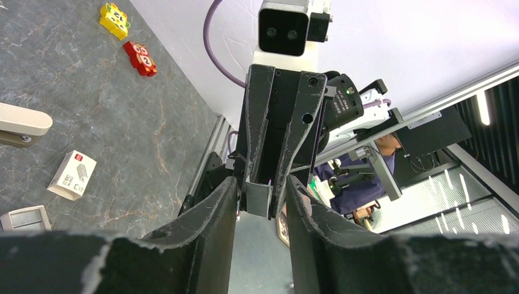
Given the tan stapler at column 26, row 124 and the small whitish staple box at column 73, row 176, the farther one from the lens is the small whitish staple box.
